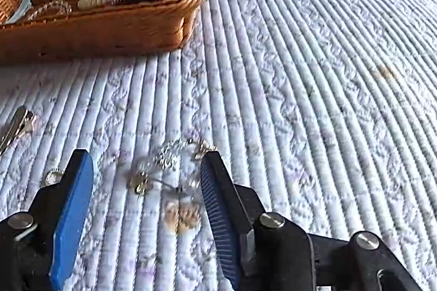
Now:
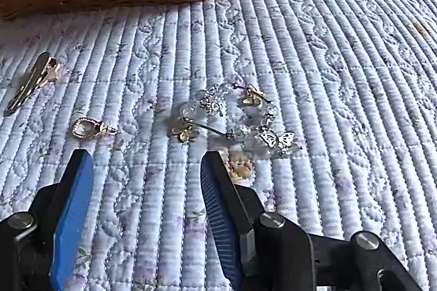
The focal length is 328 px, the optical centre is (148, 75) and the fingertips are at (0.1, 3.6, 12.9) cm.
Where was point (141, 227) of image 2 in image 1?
[100, 268]
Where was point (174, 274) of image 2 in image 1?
out of view
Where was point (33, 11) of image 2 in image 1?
[14, 61]
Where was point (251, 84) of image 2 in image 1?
[206, 139]
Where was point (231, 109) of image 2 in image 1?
[185, 163]
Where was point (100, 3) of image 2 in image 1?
[74, 55]
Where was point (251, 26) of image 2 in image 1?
[212, 78]
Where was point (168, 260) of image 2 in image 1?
out of view
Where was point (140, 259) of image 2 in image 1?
out of view
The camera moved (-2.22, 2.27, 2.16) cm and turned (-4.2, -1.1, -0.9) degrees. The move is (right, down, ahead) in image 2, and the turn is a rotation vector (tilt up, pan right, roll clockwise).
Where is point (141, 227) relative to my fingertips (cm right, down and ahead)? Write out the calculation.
In image 1: (100, 268)
Lens distortion: too large to triangulate
Estimated depth ~ 14.6 cm
Right of the camera ~ -0.3 cm
Down from the camera ~ 7.4 cm
Offset = (right, down, depth) - fingertips = (-0.3, 7.4, 14.6) - (0.1, 3.6, 12.9) = (-0.4, 3.8, 1.7) cm
Is that point where the fingertips would close? no
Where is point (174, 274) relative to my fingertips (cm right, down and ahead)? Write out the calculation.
In image 1: out of view, so can't triangulate
Estimated depth ~ 12.6 cm
Right of the camera ~ 1.1 cm
Down from the camera ~ 8.9 cm
Offset = (right, down, depth) - fingertips = (1.1, 8.9, 12.6) - (0.1, 3.6, 12.9) = (1.0, 5.3, -0.3) cm
Is that point where the fingertips would close? no
